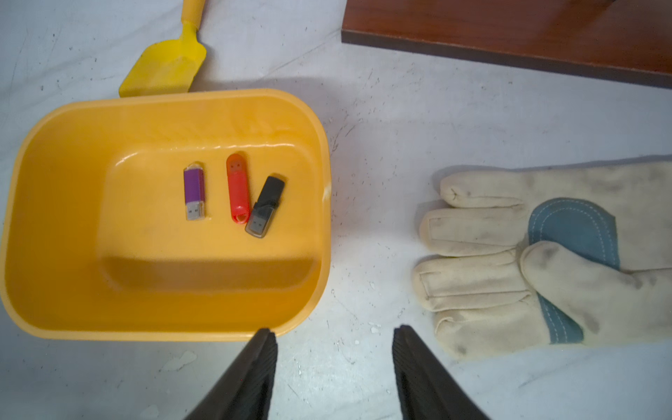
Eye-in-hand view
[INFO] fingertip plane to the red drive at pixel [236, 168]: 6 in.
[INFO] offset from gripper axis to the red drive at pixel [236, 168]: Left: 4 in, up: 1 in.
[INFO] end effector to the work glove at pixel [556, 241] axial: 4 in.
[INFO] delta to the purple flash drive at pixel [194, 186] (gripper frame): Left: 5 in, up: 0 in, forward: 6 in.
[INFO] the work glove left-right relation to gripper: Right.
